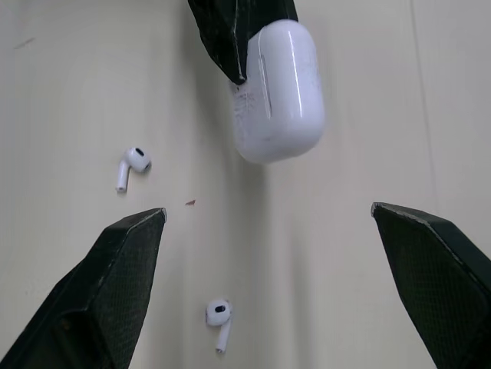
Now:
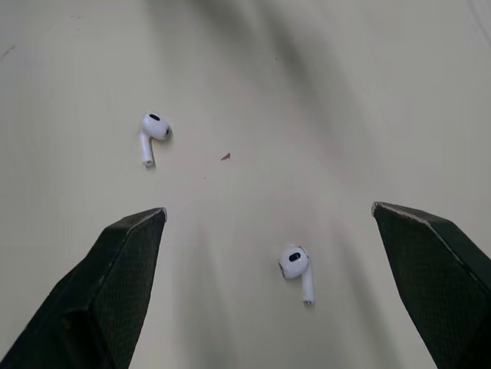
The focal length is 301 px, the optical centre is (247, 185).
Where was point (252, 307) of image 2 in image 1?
[170, 342]
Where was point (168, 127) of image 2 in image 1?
[149, 163]
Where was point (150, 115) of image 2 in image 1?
[136, 149]
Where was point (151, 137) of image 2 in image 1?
[130, 167]
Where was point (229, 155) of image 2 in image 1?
[193, 202]
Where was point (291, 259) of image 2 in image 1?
[216, 310]
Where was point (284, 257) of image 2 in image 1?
[211, 305]
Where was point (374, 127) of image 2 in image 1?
[322, 213]
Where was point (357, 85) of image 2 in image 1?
[320, 172]
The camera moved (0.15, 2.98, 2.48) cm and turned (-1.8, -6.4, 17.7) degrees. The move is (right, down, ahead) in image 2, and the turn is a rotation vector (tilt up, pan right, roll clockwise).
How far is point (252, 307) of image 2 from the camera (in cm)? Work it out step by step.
Same point in image 1: (170, 342)
Lens distortion: small
Without the rotation = (170, 342) rotated by (1.8, 6.4, -17.7) degrees = (253, 339)
Shift in y = 339 - 307 = 32 px
Pixels from centre = 339 - 185 = 154 px
Depth = (focal length * move down - pixels from centre * move ahead) / shift = (301 * 2.98 - 154 * 2.48) / 32 = (896.98 - 381.92) / 32 = 515.06 / 32 = 16.1 cm
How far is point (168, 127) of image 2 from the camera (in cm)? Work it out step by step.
Same point in image 1: (149, 163)
Lens distortion: small
Without the rotation = (149, 163) rotated by (1.8, 6.4, -17.7) degrees = (181, 179)
Shift in y = 179 - 127 = 52 px
Pixels from centre = 179 - 185 = -6 px
Depth = (focal length * move down - pixels from centre * move ahead) / shift = (301 * 2.98 - (-6) * 2.48) / 52 = (896.98 - (-14.88)) / 52 = 911.86 / 52 = 17.5 cm
